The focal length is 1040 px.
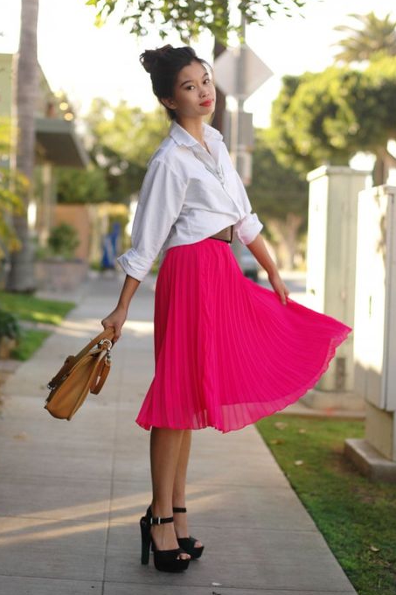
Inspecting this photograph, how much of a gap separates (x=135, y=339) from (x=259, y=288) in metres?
8.88

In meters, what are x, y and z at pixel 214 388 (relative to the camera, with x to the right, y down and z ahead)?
(0.06, 0.34, 3.86)

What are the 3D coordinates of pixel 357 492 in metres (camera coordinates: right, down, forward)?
(0.85, 1.04, 5.53)

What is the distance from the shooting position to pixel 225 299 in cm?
402

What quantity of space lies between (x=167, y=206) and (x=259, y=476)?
2.38 m

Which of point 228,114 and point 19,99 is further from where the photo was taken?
point 19,99

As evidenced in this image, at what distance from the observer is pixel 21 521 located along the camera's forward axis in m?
4.62

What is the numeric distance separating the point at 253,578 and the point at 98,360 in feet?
3.54

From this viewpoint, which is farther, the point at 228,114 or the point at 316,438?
the point at 228,114

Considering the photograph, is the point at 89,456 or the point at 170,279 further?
the point at 89,456

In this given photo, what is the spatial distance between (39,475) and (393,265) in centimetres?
218

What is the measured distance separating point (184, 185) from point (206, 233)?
20 centimetres

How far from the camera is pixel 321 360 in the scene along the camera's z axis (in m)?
4.08

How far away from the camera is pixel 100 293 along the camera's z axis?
2286cm

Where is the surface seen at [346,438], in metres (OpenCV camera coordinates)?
(1.00, 0.95, 7.01)

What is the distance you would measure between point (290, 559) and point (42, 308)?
12.5 meters

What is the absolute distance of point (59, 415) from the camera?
369 cm

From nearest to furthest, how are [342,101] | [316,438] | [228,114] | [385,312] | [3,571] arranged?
[3,571] < [385,312] < [316,438] < [228,114] < [342,101]

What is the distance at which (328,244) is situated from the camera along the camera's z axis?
7.79 meters

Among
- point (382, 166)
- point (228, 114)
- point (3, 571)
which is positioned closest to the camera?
point (3, 571)

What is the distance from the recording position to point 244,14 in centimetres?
601

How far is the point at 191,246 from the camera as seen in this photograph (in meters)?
3.97

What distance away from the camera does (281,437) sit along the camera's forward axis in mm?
7096
